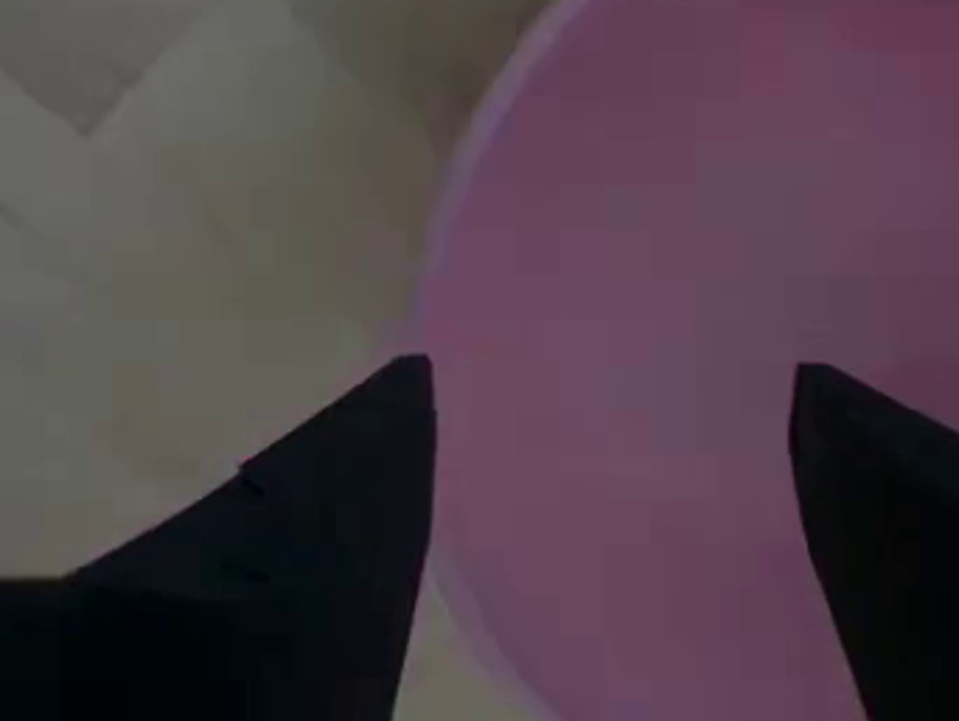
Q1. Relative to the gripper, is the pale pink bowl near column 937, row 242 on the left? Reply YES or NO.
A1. NO.

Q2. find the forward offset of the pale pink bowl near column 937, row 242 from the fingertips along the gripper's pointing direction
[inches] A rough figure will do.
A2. 3 in.

